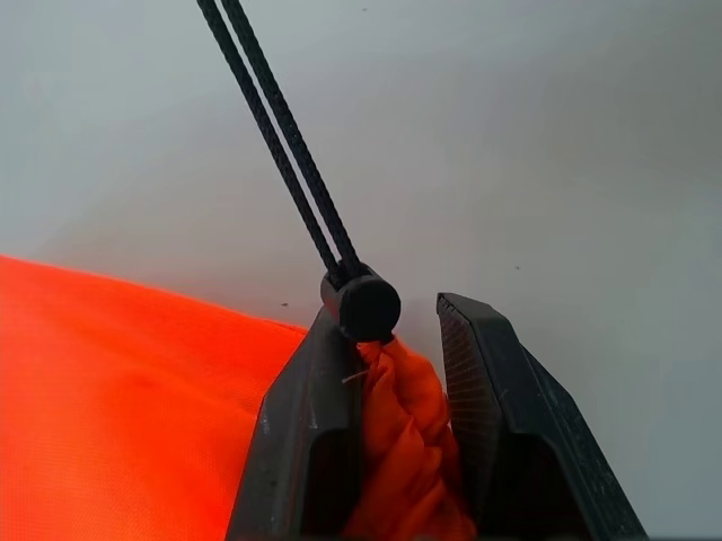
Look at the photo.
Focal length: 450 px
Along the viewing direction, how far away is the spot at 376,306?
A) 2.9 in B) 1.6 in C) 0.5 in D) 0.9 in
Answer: A
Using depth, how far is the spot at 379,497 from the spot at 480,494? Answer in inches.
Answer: 0.6 in
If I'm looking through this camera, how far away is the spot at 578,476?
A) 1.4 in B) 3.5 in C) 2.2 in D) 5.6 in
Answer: C
